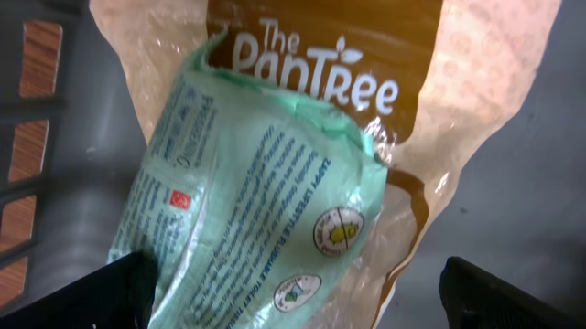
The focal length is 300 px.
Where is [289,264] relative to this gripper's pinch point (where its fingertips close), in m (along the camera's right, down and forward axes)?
(0.000, -0.006, -0.014)

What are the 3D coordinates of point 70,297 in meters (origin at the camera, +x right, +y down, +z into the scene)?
(-0.049, 0.029, 0.064)

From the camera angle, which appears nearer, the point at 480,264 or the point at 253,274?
the point at 253,274

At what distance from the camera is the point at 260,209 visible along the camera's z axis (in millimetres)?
78

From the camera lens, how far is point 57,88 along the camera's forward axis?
116mm

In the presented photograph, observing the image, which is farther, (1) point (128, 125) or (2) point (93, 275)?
(1) point (128, 125)

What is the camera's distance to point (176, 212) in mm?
81

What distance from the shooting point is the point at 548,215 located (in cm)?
12.8

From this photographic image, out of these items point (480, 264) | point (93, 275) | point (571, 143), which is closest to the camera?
point (93, 275)

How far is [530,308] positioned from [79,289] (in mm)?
100

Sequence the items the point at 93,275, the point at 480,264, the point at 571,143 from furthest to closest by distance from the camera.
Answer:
1. the point at 480,264
2. the point at 571,143
3. the point at 93,275

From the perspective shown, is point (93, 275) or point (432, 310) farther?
point (432, 310)

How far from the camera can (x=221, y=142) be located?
0.254 feet

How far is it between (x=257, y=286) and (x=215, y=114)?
49 mm

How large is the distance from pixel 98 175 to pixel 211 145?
9.0cm

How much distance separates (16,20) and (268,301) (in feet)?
0.406

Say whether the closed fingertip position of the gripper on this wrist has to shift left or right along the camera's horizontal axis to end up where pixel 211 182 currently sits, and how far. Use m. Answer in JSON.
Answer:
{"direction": "left", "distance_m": 0.021}

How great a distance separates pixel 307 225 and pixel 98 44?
0.107 m

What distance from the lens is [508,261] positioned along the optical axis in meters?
0.137

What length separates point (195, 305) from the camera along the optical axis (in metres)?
0.085

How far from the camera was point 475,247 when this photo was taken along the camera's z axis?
0.450ft

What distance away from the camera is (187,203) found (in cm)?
8.1

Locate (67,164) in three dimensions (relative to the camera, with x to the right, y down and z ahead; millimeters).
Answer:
(-102, 0, 133)

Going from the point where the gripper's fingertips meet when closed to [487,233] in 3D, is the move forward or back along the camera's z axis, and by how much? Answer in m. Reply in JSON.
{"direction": "forward", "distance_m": 0.039}

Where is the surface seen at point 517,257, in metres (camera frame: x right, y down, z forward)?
(0.103, 0.043, 0.136)

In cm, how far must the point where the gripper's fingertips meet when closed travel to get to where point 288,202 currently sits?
3.1
